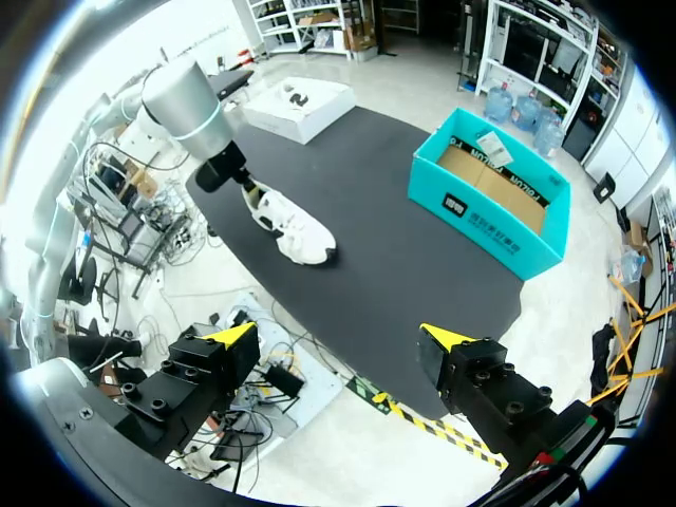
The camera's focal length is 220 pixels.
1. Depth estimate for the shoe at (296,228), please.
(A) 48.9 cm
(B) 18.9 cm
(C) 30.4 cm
A
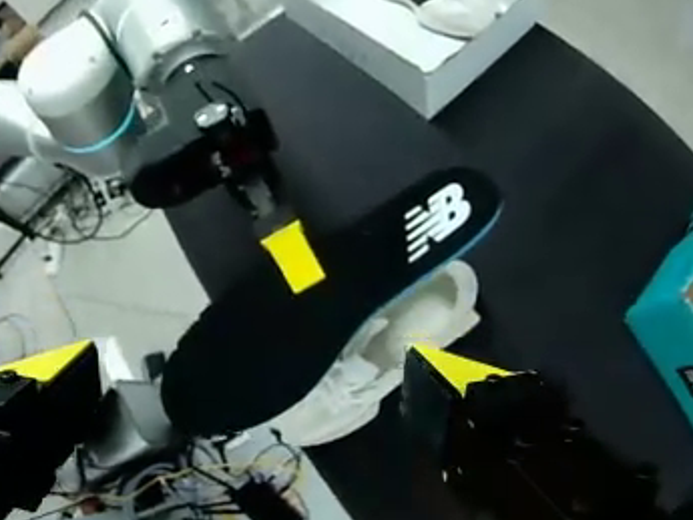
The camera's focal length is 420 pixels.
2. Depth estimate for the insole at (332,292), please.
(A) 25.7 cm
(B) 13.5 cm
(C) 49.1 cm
A
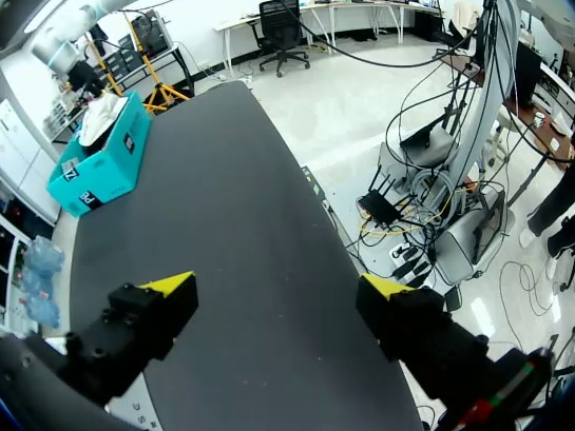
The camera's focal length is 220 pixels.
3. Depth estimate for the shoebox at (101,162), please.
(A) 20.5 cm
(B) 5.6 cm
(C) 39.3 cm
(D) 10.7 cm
C
